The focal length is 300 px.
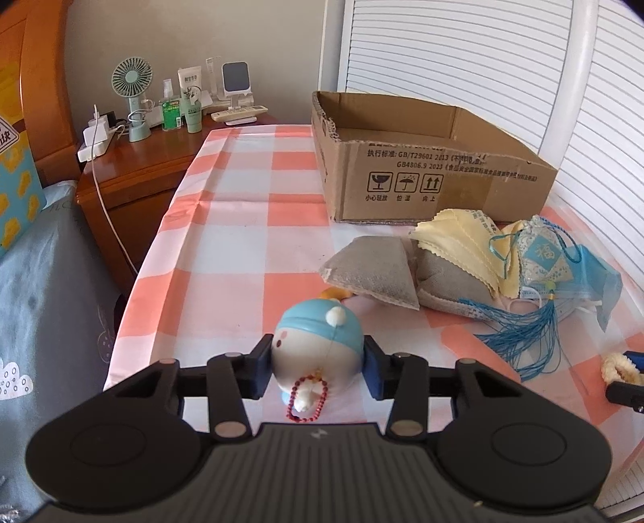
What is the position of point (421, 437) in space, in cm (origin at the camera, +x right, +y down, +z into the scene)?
(2.2, 3.6, 5.5)

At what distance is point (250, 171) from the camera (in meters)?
0.32

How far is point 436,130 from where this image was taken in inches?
17.16

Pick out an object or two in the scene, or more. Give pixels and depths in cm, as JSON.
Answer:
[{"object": "blue tassel", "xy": [548, 320], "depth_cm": 17.4}, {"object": "small fan", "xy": [133, 81], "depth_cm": 48.1}, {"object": "wooden nightstand", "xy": [133, 177], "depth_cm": 44.6}, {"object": "blue cap", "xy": [306, 314], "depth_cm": 12.3}, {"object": "checked tablecloth", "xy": [250, 209], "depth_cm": 26.7}]

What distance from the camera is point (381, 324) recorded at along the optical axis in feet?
0.62

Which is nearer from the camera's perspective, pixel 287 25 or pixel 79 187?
pixel 79 187

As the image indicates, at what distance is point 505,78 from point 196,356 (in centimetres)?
68.4

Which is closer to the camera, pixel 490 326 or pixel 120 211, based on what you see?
pixel 490 326

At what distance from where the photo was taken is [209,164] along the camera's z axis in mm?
334

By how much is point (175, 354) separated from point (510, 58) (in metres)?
0.71

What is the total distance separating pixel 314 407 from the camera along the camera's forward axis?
11.2cm

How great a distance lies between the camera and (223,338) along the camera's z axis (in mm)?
173

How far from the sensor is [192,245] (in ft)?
0.74

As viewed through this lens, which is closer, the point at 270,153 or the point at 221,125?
the point at 270,153

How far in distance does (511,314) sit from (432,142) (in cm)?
32.8

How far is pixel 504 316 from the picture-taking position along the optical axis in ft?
0.60

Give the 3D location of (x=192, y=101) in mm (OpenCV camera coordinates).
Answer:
(-271, -360, 530)

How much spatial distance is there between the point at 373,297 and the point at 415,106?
0.38 meters
